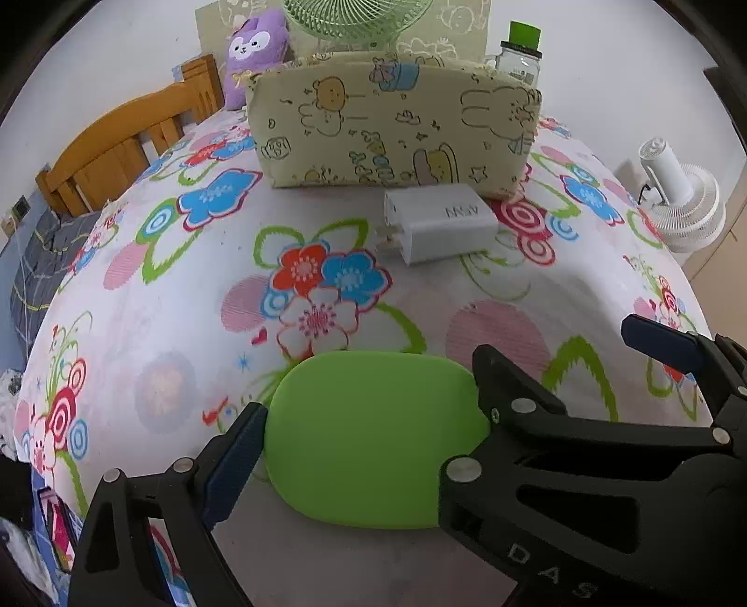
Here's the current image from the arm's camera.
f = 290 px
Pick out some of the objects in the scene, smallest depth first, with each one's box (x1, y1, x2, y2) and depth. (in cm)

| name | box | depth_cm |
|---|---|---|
| white power adapter | [377, 184, 499, 265] | 14.1 |
| cartoon fabric storage basket | [247, 52, 541, 198] | 14.5 |

